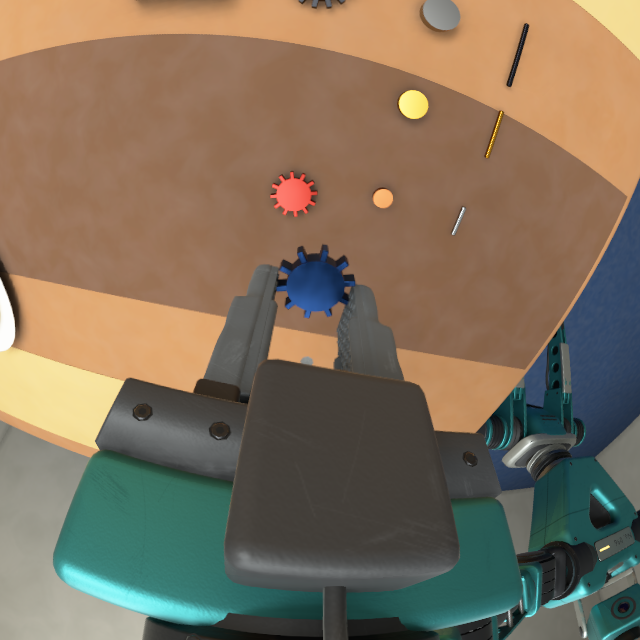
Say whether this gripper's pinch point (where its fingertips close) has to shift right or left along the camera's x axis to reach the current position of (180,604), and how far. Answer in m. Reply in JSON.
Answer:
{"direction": "left", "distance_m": 0.017}

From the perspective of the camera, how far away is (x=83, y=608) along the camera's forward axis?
1.141m

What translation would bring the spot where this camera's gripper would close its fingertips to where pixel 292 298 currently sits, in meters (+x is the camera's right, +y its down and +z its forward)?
(-0.007, 0.000, -0.011)

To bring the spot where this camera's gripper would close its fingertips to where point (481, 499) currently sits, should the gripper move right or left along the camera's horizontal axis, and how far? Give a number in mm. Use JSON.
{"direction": "right", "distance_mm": 43}

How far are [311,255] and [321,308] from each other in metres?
0.025

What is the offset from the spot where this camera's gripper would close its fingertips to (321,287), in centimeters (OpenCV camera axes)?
(0.5, -0.4, -1.4)

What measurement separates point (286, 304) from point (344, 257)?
34 mm

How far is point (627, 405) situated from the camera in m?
1.915

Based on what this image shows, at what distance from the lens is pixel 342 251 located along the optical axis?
0.355m

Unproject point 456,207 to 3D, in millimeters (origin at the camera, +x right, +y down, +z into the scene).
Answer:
(146, -120, 320)

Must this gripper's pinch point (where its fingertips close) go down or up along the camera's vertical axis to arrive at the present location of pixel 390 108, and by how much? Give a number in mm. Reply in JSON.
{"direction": "up", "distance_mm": 188}

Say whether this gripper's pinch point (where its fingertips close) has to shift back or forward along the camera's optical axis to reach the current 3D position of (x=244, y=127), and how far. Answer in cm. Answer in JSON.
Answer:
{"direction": "forward", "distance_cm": 11.5}

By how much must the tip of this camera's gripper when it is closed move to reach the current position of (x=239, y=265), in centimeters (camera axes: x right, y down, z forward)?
(-8.6, -5.2, 20.7)

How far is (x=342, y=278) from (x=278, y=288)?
0.093 ft

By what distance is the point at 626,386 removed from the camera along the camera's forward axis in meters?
1.745

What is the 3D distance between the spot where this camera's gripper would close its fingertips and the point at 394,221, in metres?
0.215

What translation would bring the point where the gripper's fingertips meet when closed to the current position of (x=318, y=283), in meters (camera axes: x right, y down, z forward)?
(0.004, -0.006, -0.015)

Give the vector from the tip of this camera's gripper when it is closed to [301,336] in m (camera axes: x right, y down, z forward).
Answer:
(-0.019, 0.031, 0.271)

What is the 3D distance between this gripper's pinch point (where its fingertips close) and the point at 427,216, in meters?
0.231

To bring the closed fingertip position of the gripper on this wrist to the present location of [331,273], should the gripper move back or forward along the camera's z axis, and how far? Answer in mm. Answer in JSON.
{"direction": "back", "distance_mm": 18}
